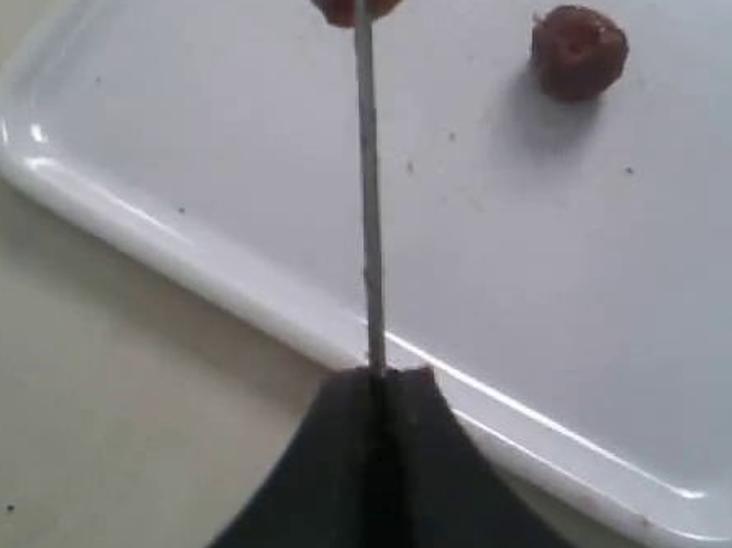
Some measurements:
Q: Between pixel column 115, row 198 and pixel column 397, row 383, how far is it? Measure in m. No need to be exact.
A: 0.16 m
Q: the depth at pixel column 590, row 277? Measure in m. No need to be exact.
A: 0.23 m
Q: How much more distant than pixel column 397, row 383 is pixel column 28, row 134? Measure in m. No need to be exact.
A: 0.15 m
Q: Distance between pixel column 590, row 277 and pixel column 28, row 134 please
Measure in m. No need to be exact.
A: 0.18 m
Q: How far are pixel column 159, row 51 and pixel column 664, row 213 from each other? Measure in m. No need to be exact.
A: 0.17 m
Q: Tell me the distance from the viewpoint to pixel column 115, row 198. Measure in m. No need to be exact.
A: 0.25 m
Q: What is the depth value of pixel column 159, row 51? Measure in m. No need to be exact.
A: 0.26 m
